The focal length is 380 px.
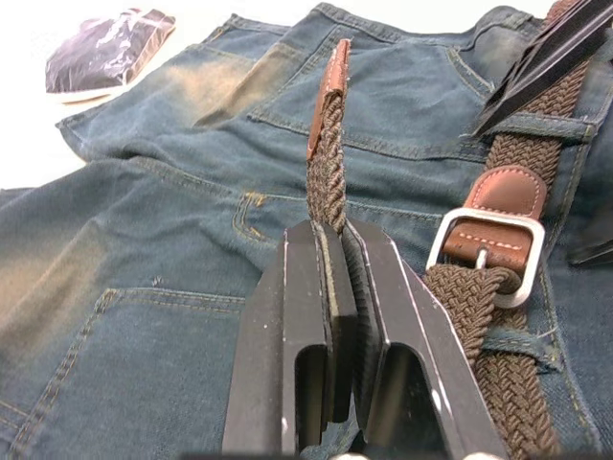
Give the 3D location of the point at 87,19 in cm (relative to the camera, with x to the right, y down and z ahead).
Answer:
(-31.9, -30.3, 55.6)

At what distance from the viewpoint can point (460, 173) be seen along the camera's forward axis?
21.7cm

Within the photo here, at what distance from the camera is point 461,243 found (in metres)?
0.170

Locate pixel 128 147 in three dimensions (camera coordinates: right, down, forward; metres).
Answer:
(-0.153, -0.069, 0.331)

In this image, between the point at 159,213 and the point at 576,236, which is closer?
the point at 576,236

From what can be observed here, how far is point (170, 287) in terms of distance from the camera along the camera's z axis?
0.230 m

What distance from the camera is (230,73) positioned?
407mm

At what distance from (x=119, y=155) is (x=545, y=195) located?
0.323 metres

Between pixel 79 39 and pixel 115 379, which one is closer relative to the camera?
pixel 115 379

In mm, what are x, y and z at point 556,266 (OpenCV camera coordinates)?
(116, 19, 172)

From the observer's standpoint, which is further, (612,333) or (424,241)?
(424,241)

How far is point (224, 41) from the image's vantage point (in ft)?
1.567

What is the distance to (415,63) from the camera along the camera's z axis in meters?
0.330

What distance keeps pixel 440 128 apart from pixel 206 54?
32.3 cm

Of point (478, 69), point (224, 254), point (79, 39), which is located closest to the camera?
point (224, 254)

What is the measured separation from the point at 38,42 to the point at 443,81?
0.531 meters

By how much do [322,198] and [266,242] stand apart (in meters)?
0.131

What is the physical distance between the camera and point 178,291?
22.6 cm

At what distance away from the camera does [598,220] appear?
178 millimetres

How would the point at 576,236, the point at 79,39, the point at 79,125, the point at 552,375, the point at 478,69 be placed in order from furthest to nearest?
the point at 79,39 > the point at 79,125 > the point at 478,69 > the point at 576,236 > the point at 552,375

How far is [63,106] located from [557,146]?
550 mm

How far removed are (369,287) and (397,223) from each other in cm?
14.7

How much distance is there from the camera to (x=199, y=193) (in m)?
0.273
